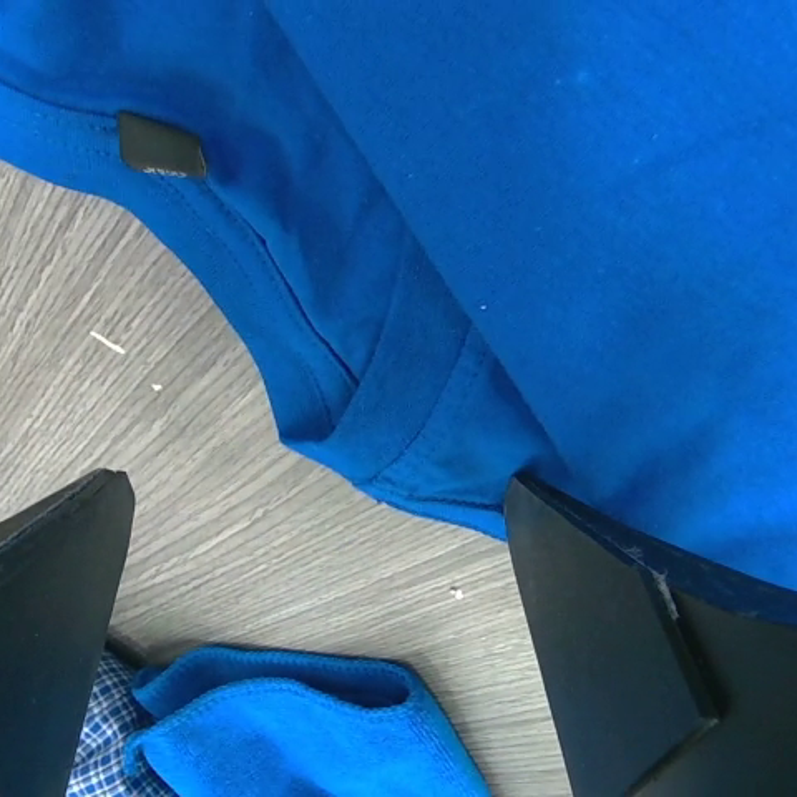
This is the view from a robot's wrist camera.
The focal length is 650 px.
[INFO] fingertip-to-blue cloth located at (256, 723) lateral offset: 0.026 meters to the left
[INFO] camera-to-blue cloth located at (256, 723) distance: 0.246 meters
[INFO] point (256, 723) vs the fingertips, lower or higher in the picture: lower
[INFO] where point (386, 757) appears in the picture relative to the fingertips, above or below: below
